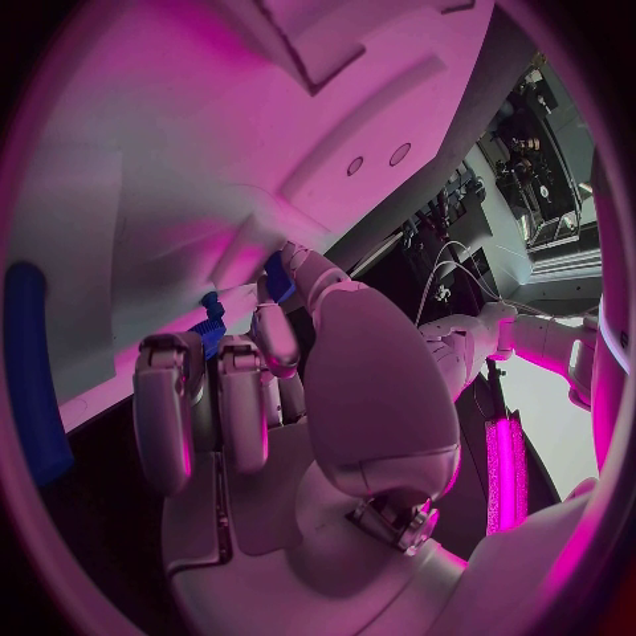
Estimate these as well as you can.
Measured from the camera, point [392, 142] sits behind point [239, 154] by 1.4 inches.
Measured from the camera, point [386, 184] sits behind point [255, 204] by 2.6 inches.
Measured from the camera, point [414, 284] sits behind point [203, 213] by 82.7 inches.
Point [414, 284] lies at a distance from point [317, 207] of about 97.7 inches.
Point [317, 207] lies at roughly 4.3 inches from the camera.
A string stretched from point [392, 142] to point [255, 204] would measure 3.7 inches.
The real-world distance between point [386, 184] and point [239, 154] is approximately 5.8 inches.
